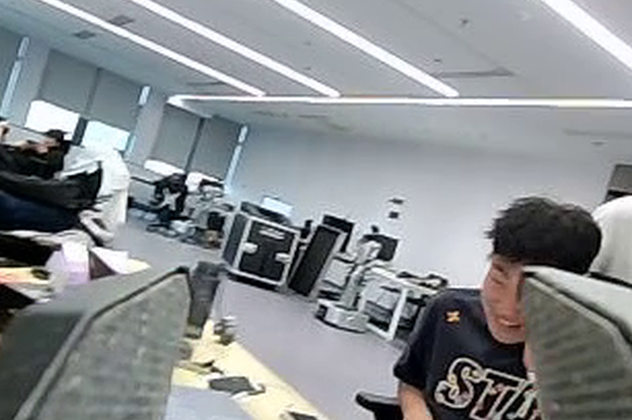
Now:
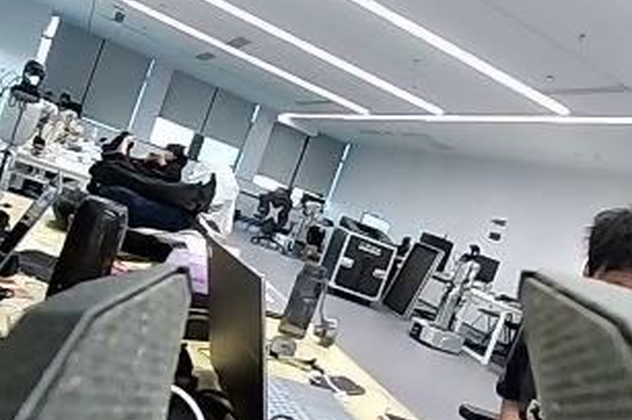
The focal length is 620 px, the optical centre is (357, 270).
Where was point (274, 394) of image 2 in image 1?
[171, 404]
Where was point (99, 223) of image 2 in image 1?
out of view
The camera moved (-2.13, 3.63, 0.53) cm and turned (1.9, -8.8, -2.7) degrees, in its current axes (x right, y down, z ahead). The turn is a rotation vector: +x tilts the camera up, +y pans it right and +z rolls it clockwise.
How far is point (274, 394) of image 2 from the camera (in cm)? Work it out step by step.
Same point in image 1: (171, 404)
Lens distortion: small
Corrected for the turn = (171, 404) rotated by (-1.9, 8.8, 2.7) degrees = (264, 414)
Shift in y = 414 − 394 = 20 px
Pixels from centre = 414 − 270 = 144 px
Depth = (focal length × move down − pixels from centre × move ahead) ÷ shift = (620 × 3.63 − 144 × 0.53) ÷ 20 = (2250.6 − 76.32) ÷ 20 = 2174.28 ÷ 20 = 108.7 cm
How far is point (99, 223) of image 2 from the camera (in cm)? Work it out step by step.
Same point in image 1: out of view, so can't triangulate
Estimated depth ≈ 106.7 cm
